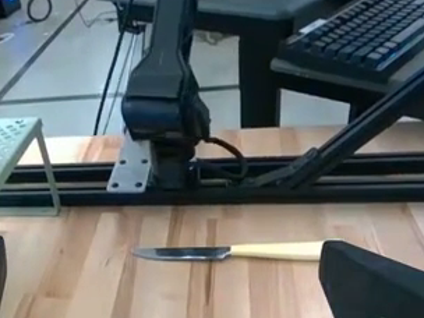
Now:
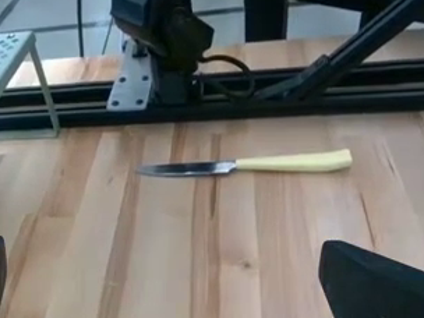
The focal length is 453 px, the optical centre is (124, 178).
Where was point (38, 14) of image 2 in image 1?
[42, 85]
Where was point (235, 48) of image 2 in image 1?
[230, 133]
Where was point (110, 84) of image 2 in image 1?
[111, 165]
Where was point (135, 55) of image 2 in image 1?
[136, 137]
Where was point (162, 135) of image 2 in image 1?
[159, 218]
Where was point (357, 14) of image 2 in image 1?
[346, 106]
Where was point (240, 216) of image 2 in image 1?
[235, 304]
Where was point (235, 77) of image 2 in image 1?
[230, 163]
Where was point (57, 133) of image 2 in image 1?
[58, 211]
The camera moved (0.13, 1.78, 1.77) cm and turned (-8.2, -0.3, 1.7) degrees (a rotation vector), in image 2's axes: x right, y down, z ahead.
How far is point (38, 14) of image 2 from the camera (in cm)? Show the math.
In image 1: (42, 85)
Lens distortion: small
Corrected for the turn = (42, 85) rotated by (8.2, 0.3, -1.7) degrees = (37, 18)
Parallax in y = 18 − 14 = 4 px, too small to triangulate
Depth by eye ≈ 310.2 cm
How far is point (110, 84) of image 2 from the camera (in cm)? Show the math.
In image 1: (111, 165)
Lens distortion: small
Corrected for the turn = (111, 165) rotated by (8.2, 0.3, -1.7) degrees = (112, 100)
Parallax in y = 100 − 84 = 16 px
Pixels from centre = 100 − 178 = -78 px
Depth = (focal length × move down − pixels from centre × move ahead) / parallax = (453 × 1.78 − (-78) × 1.77) / 16 = (806.34 − (-138.06)) / 16 = 944.4 / 16 = 59.0 cm
